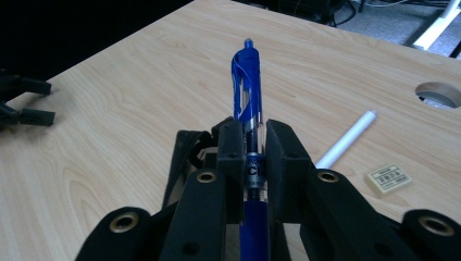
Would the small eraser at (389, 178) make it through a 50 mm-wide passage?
Yes
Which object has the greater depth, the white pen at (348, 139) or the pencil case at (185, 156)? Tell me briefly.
My answer is the white pen.
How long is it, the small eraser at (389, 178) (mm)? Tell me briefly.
It measures roughly 35 mm.
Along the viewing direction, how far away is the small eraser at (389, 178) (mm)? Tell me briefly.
223 mm from the camera.
